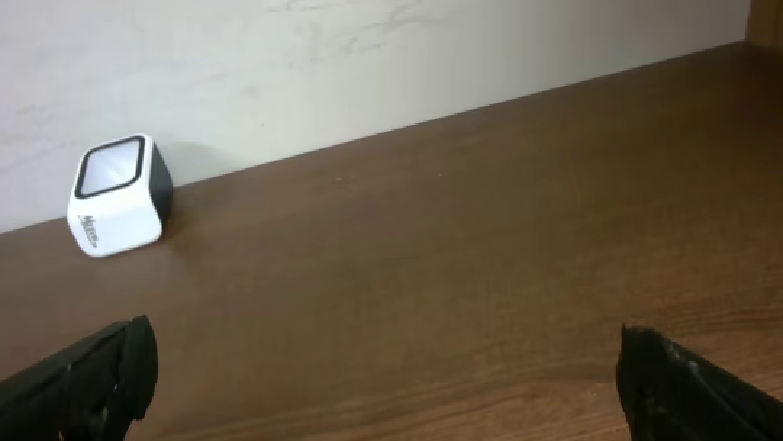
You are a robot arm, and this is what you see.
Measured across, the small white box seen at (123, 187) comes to 5 in.
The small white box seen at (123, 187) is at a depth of 20 in.
